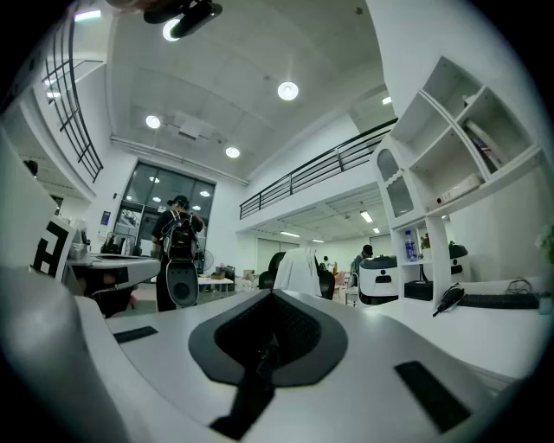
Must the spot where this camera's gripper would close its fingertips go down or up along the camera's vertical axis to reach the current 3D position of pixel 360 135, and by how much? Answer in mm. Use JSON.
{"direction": "up", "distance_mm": 2121}

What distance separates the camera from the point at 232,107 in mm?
3153

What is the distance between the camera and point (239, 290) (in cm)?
417.8

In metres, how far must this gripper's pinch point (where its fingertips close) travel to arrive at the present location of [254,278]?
5.107

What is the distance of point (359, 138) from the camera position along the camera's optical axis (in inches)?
96.64

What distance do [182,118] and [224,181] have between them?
2828 mm

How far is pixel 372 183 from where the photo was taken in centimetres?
204.3

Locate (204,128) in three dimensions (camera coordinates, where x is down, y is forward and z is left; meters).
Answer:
(-3.105, 3.384, 2.345)

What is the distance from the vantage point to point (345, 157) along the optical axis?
2637 millimetres

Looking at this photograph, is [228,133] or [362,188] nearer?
[362,188]

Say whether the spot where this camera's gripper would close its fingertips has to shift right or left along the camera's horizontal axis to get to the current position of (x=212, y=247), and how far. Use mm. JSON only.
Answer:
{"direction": "left", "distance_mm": 2259}

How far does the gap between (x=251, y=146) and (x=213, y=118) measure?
5.827 feet

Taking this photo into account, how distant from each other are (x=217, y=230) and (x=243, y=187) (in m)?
2.394

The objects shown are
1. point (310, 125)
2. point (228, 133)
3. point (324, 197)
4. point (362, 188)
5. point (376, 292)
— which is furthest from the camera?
point (228, 133)

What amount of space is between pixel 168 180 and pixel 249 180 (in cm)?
328.8

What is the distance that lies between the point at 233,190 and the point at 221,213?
120.1cm

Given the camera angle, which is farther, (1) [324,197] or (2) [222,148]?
(2) [222,148]

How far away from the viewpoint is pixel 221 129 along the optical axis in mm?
3807

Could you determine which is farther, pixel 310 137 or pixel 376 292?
pixel 310 137

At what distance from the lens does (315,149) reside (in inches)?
134.97

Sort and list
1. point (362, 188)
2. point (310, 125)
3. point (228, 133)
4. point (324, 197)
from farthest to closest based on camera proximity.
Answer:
point (228, 133) → point (310, 125) → point (324, 197) → point (362, 188)

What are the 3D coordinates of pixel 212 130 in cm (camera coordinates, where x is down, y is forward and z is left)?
(-311.2, 354.4, 213.4)

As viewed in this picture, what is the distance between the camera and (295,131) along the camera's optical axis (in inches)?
147.96

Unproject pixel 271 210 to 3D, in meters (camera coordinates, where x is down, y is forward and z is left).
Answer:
(-0.387, 3.891, 0.161)

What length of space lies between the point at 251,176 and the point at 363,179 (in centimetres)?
441.7

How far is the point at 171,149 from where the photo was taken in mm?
3366

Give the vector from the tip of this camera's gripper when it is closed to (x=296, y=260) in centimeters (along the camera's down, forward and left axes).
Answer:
(17.3, 68.2, -12.9)
